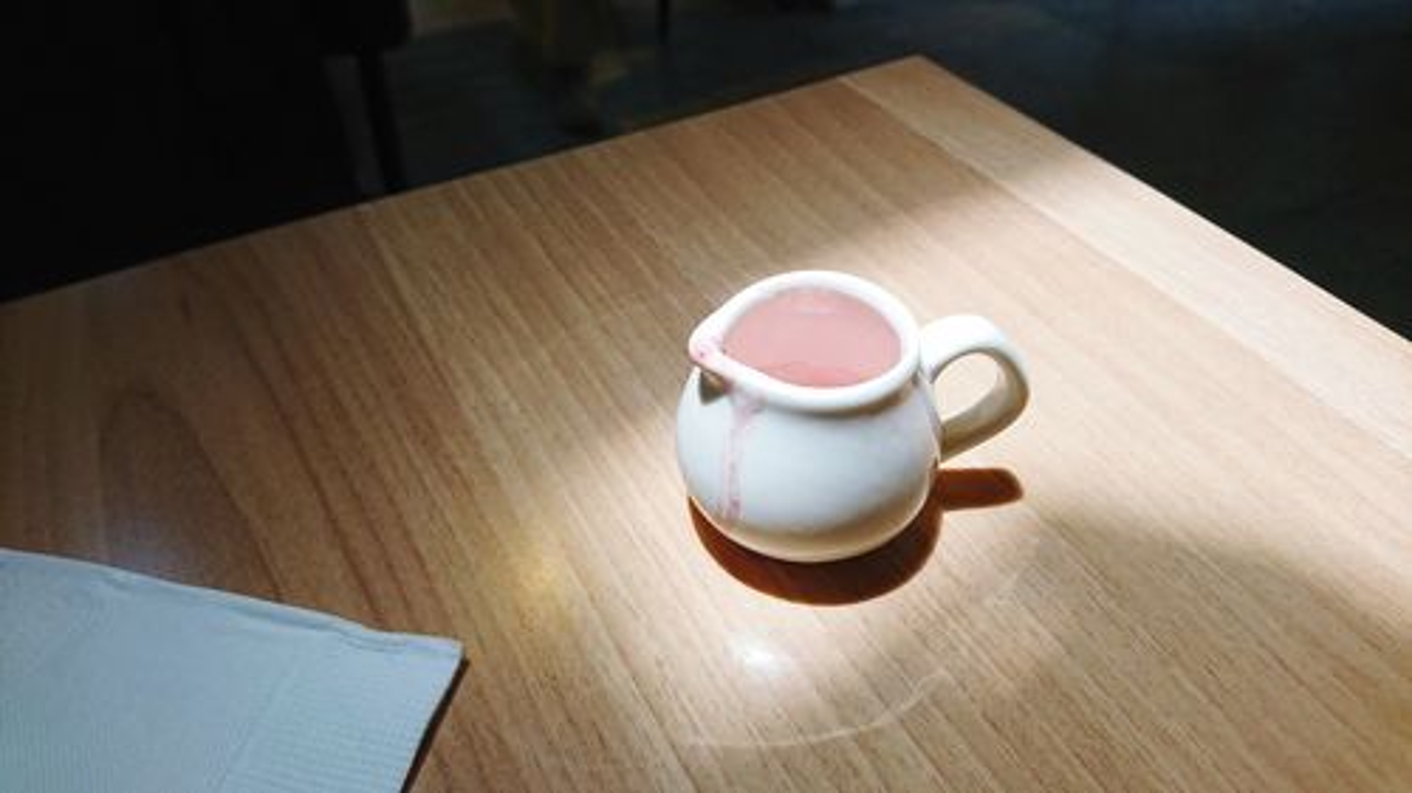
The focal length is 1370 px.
Operator: I want to know how far the cup handle near x=995, y=399 is from the cup rim near x=797, y=393.
Robot: 8.6 cm.
Operator: open gripper how much for the white ceramic cup near x=831, y=430?
Robot: 10.5 cm.
Operator: Distance between the white ceramic cup near x=831, y=430 and the dark chair leg near x=382, y=119 please
Robot: 78.3 cm.
Operator: Next: overall length of the pink drink near x=814, y=340.
Robot: 5.6 cm.
